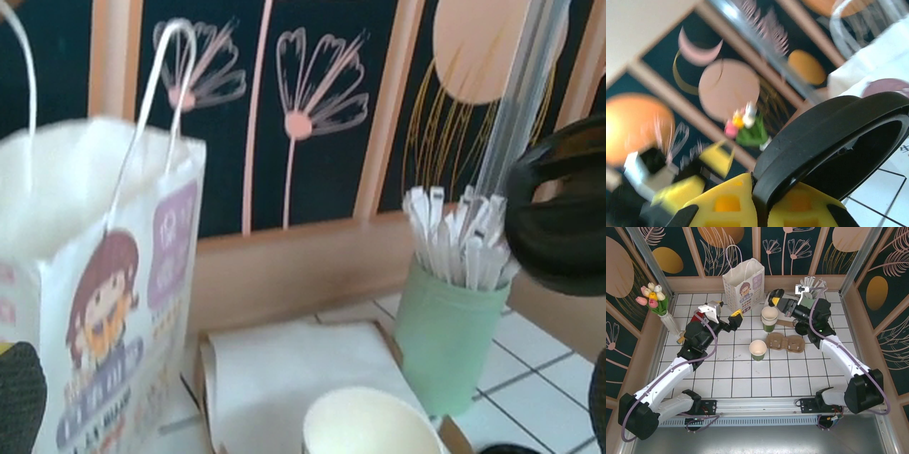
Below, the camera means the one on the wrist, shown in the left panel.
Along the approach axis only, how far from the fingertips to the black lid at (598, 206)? roughly 12.1 centimetres
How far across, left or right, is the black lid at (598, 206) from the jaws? right: 11.1 centimetres
